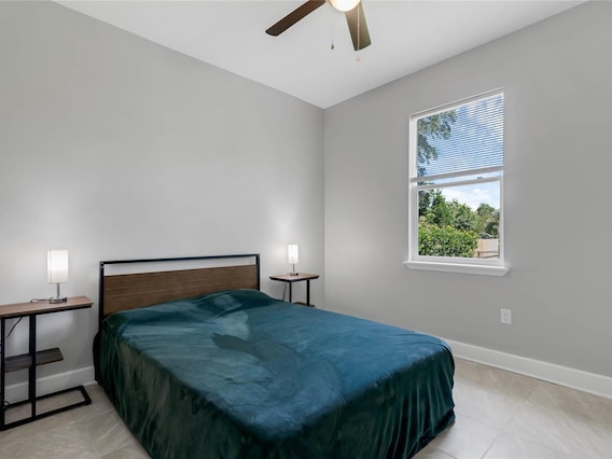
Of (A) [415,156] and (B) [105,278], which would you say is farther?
(A) [415,156]

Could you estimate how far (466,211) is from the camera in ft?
10.1

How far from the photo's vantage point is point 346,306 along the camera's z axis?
400cm

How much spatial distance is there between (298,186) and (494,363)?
8.65 feet

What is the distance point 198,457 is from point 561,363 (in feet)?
8.61

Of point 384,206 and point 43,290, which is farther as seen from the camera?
point 384,206

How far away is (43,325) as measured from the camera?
88.1 inches

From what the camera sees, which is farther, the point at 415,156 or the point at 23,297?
the point at 415,156

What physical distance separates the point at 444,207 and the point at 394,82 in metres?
1.44

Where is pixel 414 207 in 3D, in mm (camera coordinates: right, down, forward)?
(1121, -229, 3425)

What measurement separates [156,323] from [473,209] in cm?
281

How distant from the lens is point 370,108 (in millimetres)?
3761

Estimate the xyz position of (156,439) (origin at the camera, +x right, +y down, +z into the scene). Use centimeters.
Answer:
(-72, 100, 156)

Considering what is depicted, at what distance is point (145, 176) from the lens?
2.74m

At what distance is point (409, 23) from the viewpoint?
2.56 m

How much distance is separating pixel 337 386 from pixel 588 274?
2.13 m

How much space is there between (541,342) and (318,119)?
330cm

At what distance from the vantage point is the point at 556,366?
2.49 metres

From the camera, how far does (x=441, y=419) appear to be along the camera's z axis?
188 centimetres

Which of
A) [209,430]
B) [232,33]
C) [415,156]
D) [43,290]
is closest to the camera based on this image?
[209,430]

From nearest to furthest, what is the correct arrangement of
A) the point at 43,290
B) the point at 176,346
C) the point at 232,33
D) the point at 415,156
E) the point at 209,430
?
1. the point at 209,430
2. the point at 176,346
3. the point at 43,290
4. the point at 232,33
5. the point at 415,156

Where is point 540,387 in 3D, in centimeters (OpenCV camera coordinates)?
(171, 115, 242)

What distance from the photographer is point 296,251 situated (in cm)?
364
